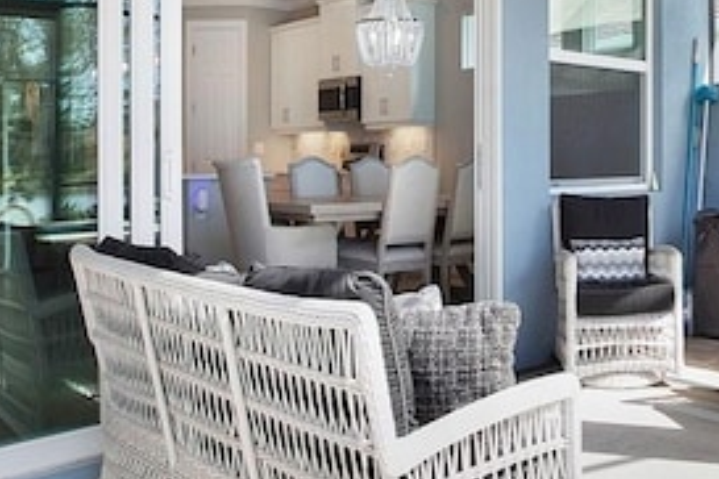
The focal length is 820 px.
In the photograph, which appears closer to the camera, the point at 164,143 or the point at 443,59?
the point at 164,143

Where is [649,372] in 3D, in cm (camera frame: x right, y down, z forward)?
(148, 69, 404)

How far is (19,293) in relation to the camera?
3184 millimetres

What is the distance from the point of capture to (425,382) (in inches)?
80.2

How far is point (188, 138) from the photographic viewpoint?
8543 millimetres

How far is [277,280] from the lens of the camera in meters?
1.97

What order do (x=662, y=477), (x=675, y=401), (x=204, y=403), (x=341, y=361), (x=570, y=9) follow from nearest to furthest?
(x=341, y=361), (x=204, y=403), (x=662, y=477), (x=675, y=401), (x=570, y=9)

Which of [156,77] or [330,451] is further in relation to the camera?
[156,77]

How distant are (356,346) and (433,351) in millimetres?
474

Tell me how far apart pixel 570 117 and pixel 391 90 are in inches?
107

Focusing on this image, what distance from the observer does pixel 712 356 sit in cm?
445

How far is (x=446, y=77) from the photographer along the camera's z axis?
697 cm

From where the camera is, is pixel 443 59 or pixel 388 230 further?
pixel 443 59

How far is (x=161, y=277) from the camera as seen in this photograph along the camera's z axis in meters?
2.16

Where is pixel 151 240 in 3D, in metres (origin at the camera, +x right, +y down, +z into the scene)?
(-0.73, -0.01, 3.28)

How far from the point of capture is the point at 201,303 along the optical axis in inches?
80.0

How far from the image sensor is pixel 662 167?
16.8ft

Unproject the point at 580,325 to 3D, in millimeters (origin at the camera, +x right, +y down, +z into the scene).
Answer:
(1110, 431, 4014)

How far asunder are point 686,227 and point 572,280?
1.80 m

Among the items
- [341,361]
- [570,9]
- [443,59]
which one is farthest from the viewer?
[443,59]

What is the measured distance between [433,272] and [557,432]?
13.8 ft

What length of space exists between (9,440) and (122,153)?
1025mm

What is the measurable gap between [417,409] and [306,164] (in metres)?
4.53
